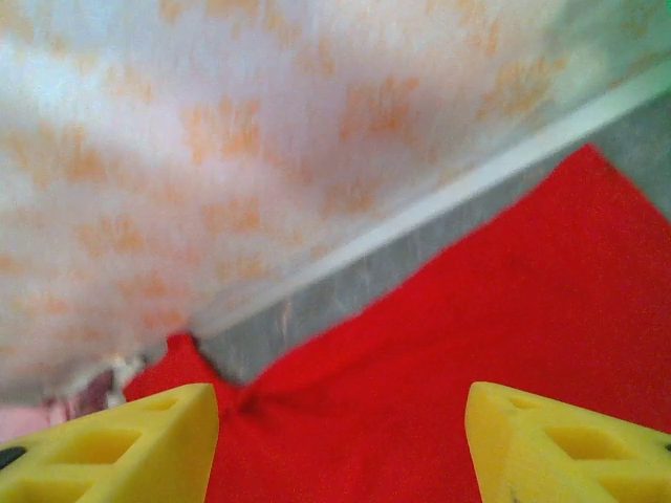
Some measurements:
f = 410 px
For the red t-shirt at pixel [472, 315], what's the left/right correction for the gripper?
1. left: 91 mm 2. right: 91 mm
=> 2
How far past the fingertips, in the pointing direction, is the red t-shirt at pixel [472, 315]?
1. 166 mm 2. 461 mm 3. 276 mm 4. 768 mm
=> 1
